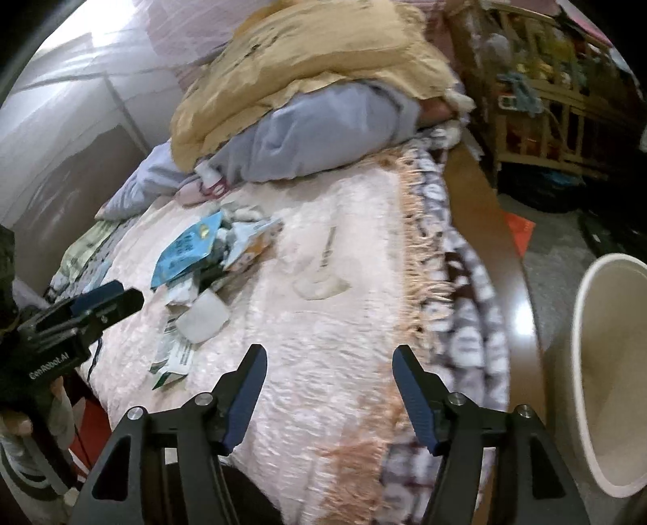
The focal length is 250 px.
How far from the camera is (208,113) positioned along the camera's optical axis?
0.397 m

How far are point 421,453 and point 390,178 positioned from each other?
0.988ft

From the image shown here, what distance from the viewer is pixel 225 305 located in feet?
0.889

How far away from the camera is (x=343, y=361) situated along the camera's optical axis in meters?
0.185

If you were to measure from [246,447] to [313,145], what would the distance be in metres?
0.371

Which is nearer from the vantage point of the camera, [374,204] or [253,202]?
[374,204]

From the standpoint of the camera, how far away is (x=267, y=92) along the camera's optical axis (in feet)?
1.109

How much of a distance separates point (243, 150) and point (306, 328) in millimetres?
396

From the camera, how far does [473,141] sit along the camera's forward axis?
0.809 m

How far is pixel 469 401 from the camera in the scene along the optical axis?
0.221 ft

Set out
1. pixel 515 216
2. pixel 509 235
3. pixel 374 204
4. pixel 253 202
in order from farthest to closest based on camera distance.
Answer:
1. pixel 515 216
2. pixel 253 202
3. pixel 374 204
4. pixel 509 235

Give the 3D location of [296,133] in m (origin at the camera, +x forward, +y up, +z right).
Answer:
(0.310, 0.219, -0.042)

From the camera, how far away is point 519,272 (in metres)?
0.181

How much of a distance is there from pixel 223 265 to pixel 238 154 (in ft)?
0.972

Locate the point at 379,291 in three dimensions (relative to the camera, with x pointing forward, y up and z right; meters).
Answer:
(0.212, -0.006, 0.047)

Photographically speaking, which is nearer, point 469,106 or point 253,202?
point 469,106

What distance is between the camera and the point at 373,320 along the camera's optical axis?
19.8cm

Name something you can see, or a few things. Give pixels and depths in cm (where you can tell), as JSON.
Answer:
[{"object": "pink textured blanket", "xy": [332, 363], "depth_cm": 18.7}, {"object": "cream plastic bin", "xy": [607, 363]}]
